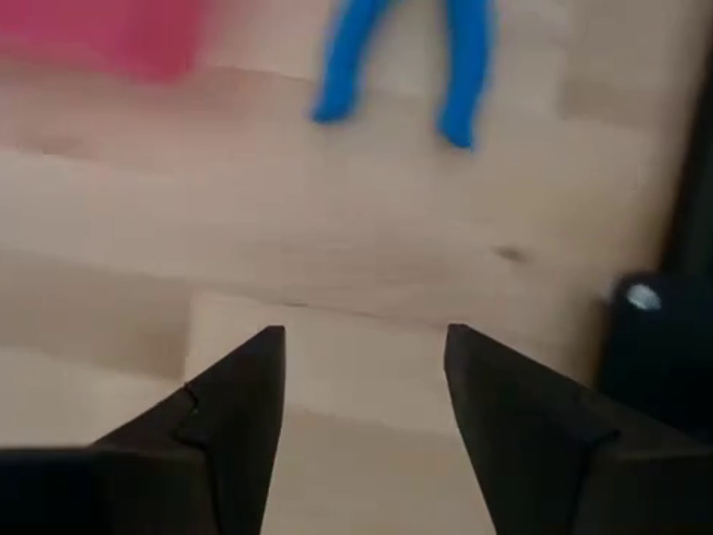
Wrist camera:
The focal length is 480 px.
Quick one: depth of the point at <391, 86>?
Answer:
Seen from the camera, the point at <391, 86> lies at a depth of 20.1 cm.
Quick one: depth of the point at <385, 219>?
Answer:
Seen from the camera, the point at <385, 219> lies at a depth of 20.5 cm.
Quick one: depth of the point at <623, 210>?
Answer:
Seen from the camera, the point at <623, 210> lies at a depth of 20.2 cm.
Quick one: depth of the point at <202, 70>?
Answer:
Seen from the camera, the point at <202, 70> lies at a depth of 20.2 cm.
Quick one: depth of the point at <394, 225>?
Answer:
Seen from the camera, the point at <394, 225> lies at a depth of 20.6 cm.
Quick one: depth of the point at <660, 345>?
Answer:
Seen from the camera, the point at <660, 345> lies at a depth of 18.5 cm.
